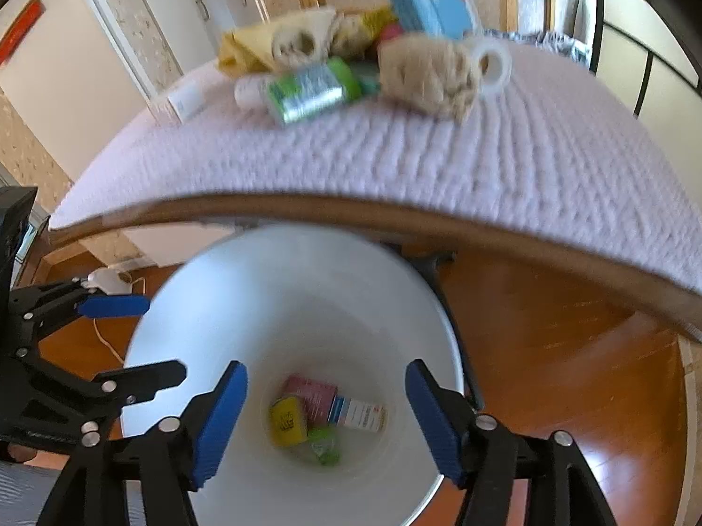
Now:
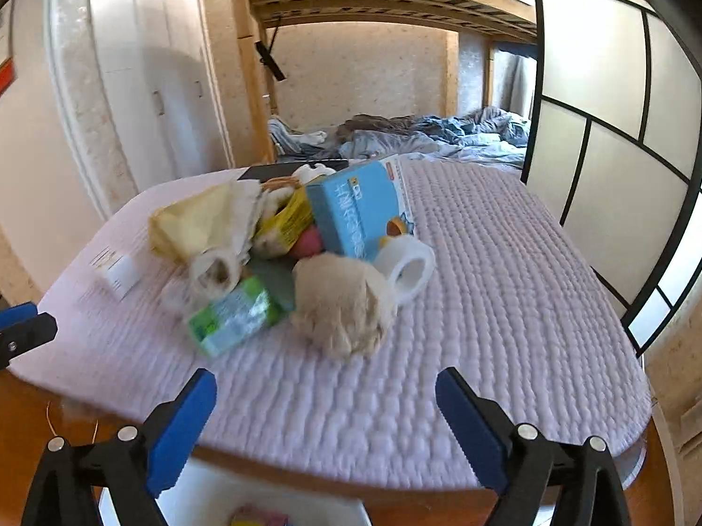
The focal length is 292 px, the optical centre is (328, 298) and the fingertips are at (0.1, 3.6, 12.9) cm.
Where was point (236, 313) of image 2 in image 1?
[319, 80]
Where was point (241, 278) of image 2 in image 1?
[324, 59]
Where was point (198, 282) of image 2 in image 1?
[280, 52]
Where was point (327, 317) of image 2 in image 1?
[418, 67]
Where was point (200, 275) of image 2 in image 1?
[283, 45]
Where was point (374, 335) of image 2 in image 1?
[465, 90]
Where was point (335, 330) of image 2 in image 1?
[426, 76]
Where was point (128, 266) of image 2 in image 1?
[192, 91]
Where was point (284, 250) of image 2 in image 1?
[367, 39]
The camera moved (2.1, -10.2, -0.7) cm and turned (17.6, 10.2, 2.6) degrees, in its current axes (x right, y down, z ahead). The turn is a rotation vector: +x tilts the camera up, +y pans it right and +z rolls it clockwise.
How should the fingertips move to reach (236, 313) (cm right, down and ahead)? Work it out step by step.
Same point in image 1: (319, 80)
Lens distortion: too large to triangulate
Estimated depth ≈ 19.8 cm
Right of the camera ≈ -6.4 cm
Down from the camera ≈ 1.1 cm
From the fingertips = (right, down, depth) - fingertips = (-6.4, 1.1, 19.8) - (0.1, 3.6, 12.9) = (-6.5, -2.5, 6.9) cm
Would the fingertips close on that exact spot? no
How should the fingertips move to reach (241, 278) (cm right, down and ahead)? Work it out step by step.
Same point in image 1: (324, 59)
Lens distortion: too large to triangulate
Estimated depth ≈ 21.1 cm
Right of the camera ≈ -6.5 cm
Down from the camera ≈ -1.4 cm
From the fingertips = (right, down, depth) - fingertips = (-6.5, -1.4, 21.1) - (0.1, 3.6, 12.9) = (-6.6, -5.0, 8.2) cm
Would the fingertips close on that exact spot? no
